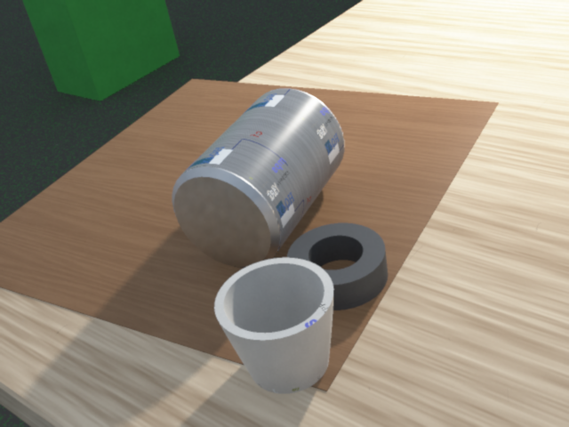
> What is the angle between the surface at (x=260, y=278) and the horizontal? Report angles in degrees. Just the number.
81
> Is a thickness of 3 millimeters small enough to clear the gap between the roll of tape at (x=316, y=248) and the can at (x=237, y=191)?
Yes.
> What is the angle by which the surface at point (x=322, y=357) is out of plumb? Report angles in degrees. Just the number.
11
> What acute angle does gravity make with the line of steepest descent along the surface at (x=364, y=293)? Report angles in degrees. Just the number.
0
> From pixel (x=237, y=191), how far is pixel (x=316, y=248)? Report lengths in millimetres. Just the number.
61
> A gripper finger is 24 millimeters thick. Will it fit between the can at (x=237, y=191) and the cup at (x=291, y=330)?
Yes.
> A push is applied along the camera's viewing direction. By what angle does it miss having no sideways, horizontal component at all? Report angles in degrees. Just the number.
56
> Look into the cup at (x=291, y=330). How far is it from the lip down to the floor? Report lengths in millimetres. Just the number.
43
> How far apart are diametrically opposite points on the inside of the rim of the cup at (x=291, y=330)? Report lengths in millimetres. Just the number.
50
